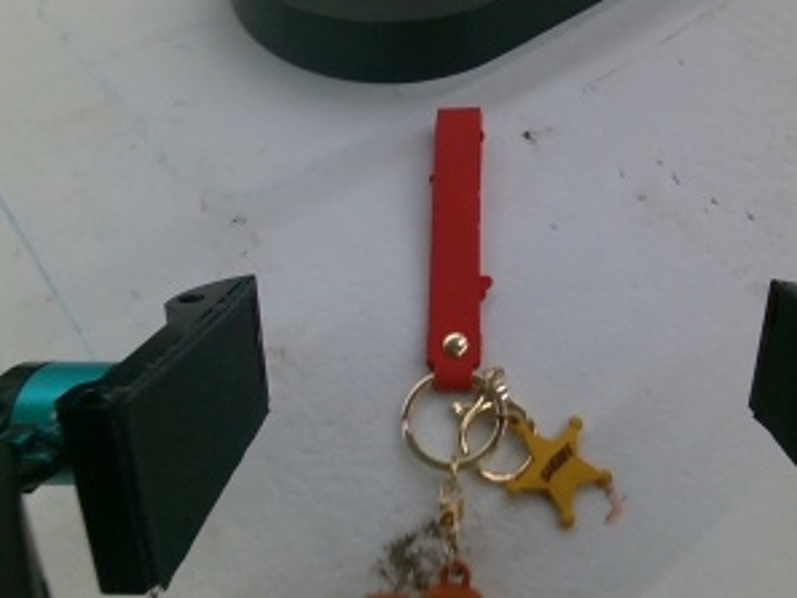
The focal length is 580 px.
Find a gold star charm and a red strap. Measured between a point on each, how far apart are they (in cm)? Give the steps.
Gold star charm: pixel (562, 465), depth ≈ 16.7 cm
Red strap: pixel (457, 242), depth ≈ 19.7 cm
Difference in the image plane ≈ 7.2 cm
Depth difference = 19.7 - 16.7 = 3.0 cm
Distance = √(difference in the image plane² + depth difference²) = √(7.2² + 3.0²) = 7.8 cm
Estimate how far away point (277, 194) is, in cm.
21.4
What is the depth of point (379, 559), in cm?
15.5
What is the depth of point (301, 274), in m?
0.197
